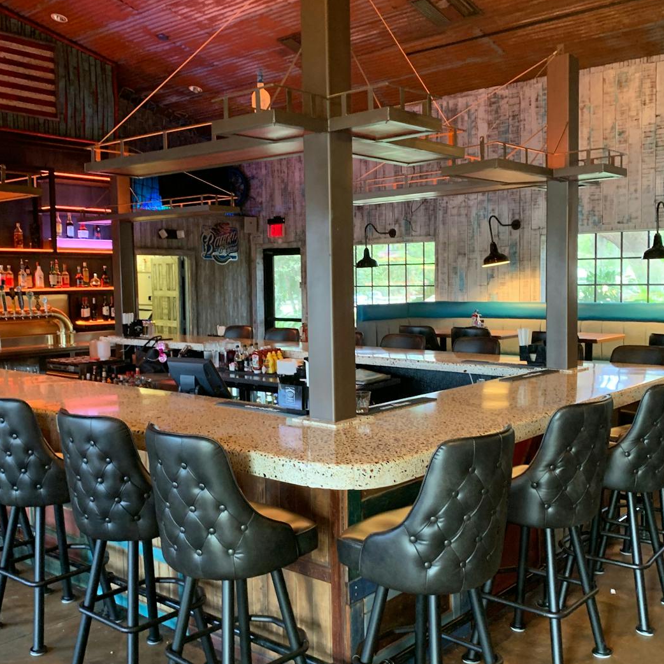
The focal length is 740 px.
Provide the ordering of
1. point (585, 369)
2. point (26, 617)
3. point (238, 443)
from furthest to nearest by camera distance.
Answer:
1. point (585, 369)
2. point (26, 617)
3. point (238, 443)

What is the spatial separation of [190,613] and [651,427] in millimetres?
2109

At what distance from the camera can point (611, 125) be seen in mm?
8969

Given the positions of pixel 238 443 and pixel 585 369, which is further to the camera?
pixel 585 369

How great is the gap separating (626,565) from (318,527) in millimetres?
1406

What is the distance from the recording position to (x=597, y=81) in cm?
901

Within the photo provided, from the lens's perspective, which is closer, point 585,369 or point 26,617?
point 26,617

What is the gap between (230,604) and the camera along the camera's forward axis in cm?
242

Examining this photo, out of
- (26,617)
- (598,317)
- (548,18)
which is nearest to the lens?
(26,617)

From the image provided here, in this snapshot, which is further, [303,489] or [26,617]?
[26,617]

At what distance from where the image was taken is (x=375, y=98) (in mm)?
2945

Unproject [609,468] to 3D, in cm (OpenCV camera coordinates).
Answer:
(125, 62, 334)

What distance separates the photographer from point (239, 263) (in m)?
12.4

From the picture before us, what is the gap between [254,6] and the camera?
25.4 ft

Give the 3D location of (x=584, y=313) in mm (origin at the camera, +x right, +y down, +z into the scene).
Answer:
(3123, -224, 9218)

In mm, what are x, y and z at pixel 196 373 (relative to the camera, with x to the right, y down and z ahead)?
(-746, 230, 4084)

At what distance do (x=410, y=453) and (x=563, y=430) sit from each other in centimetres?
64

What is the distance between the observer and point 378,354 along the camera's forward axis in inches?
229

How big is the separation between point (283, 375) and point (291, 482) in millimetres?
1304

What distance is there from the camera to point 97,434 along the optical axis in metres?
2.69

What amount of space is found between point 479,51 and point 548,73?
4.13 m

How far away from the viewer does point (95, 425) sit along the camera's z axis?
269 cm

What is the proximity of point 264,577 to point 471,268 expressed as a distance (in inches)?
308
